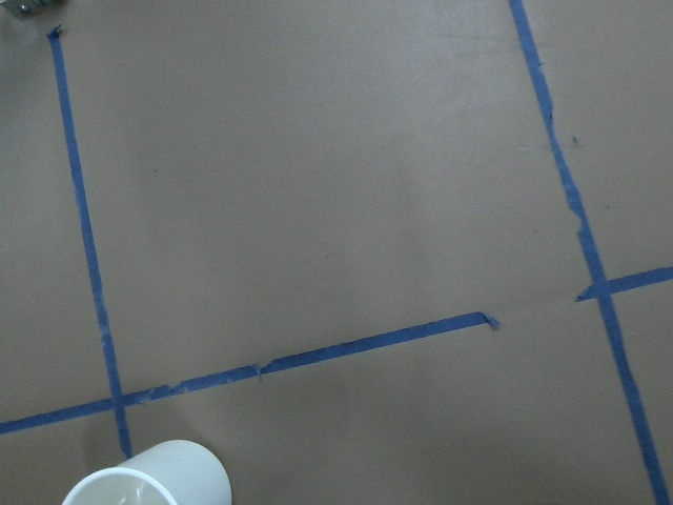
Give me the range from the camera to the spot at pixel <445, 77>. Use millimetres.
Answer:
389 millimetres
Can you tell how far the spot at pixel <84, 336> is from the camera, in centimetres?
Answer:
41.9 centimetres
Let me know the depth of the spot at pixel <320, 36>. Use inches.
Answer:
16.1 inches
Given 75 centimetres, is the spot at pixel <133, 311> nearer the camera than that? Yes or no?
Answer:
yes
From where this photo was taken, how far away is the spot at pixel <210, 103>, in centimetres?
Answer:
42.1 centimetres
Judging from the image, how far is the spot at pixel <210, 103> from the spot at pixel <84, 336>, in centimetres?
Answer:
22.8 centimetres
